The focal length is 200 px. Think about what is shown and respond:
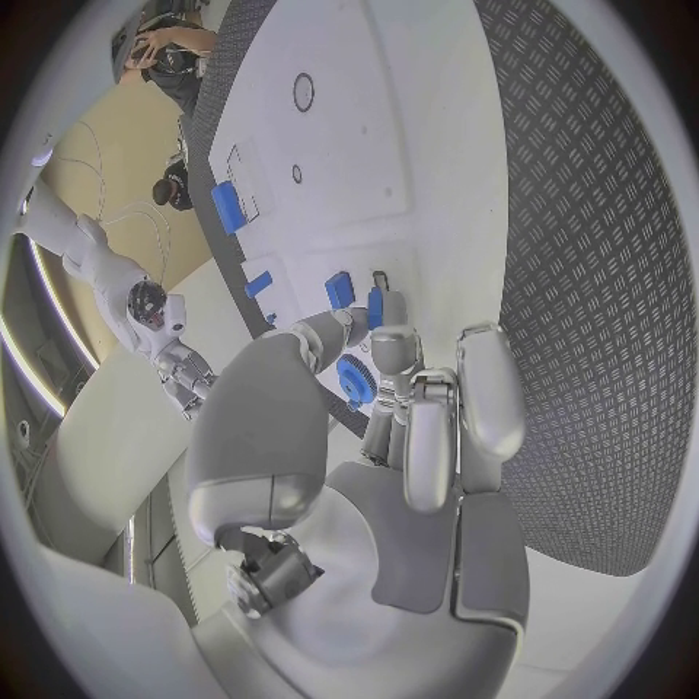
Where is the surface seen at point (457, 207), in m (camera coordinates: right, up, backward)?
(0.053, 0.059, -0.082)

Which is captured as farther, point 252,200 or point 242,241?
point 242,241

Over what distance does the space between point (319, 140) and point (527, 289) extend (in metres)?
0.15

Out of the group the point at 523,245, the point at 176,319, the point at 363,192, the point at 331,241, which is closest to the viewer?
the point at 523,245

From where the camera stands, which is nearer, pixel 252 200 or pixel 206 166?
pixel 252 200

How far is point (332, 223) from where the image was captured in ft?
0.45

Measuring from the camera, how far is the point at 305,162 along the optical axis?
0.397ft

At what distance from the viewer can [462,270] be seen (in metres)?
0.10

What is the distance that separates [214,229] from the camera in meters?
0.41

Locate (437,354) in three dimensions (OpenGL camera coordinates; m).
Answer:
(0.064, -0.002, -0.142)

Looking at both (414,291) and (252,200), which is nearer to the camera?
(414,291)

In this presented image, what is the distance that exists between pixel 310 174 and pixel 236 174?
11.9 cm

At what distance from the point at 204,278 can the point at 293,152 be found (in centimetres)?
215.3

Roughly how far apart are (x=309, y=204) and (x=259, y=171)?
0.255 feet

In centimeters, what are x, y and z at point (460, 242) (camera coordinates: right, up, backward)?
(5.7, 4.7, -9.1)

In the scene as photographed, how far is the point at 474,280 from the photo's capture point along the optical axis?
0.10 metres

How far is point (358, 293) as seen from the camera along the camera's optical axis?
159 mm

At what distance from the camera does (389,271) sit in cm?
12.9

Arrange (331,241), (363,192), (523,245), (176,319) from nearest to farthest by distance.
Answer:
(523,245), (363,192), (331,241), (176,319)

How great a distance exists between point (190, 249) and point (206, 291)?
18.38 inches

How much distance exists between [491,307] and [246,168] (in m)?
0.23

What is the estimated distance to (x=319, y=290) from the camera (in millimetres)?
198

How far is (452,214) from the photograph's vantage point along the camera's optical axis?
86 mm
